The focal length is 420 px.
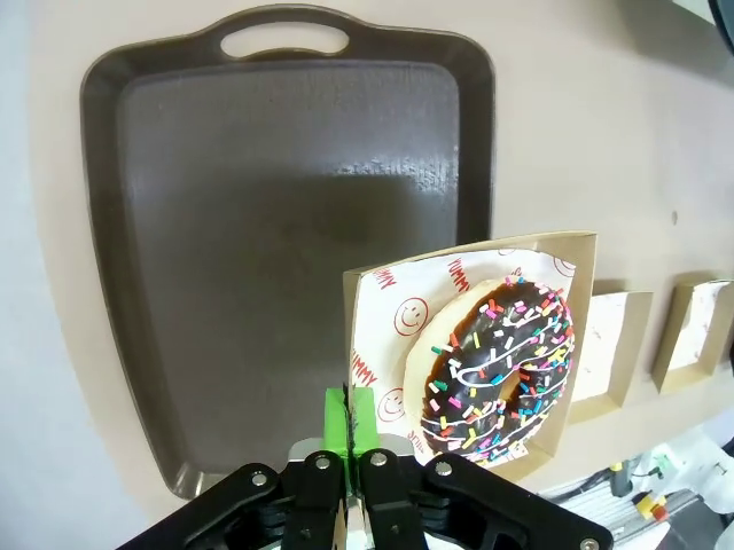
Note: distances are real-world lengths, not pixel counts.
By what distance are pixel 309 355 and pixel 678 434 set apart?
605 millimetres

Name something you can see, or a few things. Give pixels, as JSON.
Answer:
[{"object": "sprinkled donut", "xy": [499, 361]}]

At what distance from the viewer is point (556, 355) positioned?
0.513 feet

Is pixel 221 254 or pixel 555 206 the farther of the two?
pixel 555 206

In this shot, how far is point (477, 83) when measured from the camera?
0.876 feet

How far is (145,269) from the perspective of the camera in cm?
28.5

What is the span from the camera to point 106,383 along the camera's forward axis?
0.312m

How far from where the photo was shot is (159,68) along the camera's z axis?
237 millimetres

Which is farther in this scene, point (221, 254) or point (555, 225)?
point (555, 225)

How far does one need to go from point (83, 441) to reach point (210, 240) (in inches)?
10.34

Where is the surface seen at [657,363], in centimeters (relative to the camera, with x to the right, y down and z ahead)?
(36.1, 10.4, 41.9)

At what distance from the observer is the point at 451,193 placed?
30.6cm

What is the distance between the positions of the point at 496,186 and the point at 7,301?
43.6 cm

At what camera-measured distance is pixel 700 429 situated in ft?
2.239

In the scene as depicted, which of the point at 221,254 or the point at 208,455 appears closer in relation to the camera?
the point at 221,254

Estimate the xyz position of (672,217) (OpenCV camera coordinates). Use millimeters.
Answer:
(327, -68, 355)

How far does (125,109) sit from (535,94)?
12.29 inches

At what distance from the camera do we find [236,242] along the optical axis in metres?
0.291
